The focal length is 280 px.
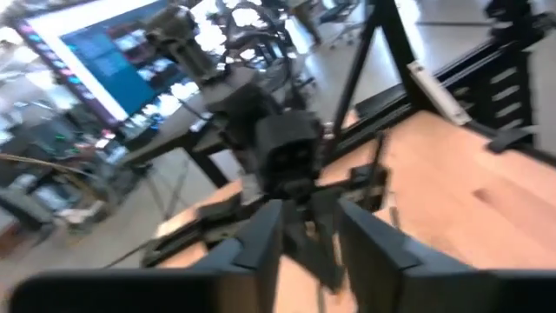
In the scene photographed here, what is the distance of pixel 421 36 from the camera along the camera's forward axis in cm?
305.6

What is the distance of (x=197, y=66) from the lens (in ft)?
1.259

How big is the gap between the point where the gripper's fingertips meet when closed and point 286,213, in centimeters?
12.6

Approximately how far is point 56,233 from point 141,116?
15.141 ft

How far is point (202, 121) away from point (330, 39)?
13.264ft

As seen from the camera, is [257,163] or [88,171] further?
[88,171]

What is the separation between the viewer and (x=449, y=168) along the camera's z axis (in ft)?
1.434

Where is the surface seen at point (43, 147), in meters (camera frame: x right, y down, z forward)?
(-3.227, -0.163, 3.795)

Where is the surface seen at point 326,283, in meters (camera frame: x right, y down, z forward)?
(0.033, 0.089, 0.200)

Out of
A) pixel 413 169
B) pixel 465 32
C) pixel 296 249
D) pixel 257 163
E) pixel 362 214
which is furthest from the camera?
pixel 465 32

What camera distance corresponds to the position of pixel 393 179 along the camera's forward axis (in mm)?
480

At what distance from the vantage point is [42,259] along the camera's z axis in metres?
3.815

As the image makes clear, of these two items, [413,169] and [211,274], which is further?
[413,169]

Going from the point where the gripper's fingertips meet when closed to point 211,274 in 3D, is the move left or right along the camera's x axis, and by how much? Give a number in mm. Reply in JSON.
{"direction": "left", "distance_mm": 19}

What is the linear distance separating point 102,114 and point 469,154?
1.079 meters

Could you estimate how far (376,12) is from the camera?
0.499 metres

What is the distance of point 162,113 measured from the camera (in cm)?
120.7

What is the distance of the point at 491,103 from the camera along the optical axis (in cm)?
59.7

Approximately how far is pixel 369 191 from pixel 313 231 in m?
0.072

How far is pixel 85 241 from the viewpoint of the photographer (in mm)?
3585

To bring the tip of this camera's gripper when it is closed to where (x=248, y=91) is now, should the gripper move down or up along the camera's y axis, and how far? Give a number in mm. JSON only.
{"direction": "up", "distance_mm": 86}

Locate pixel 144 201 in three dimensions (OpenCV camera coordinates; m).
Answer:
(-1.748, 0.540, 3.607)

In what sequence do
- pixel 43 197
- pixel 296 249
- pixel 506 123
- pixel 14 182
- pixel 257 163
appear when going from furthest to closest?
pixel 43 197, pixel 14 182, pixel 506 123, pixel 257 163, pixel 296 249

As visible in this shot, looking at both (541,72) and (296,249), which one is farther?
(541,72)

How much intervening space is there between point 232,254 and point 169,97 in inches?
51.12

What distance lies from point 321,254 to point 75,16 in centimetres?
118.9

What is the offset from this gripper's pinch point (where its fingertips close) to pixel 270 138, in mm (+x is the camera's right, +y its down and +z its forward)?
(-18, -36, 123)
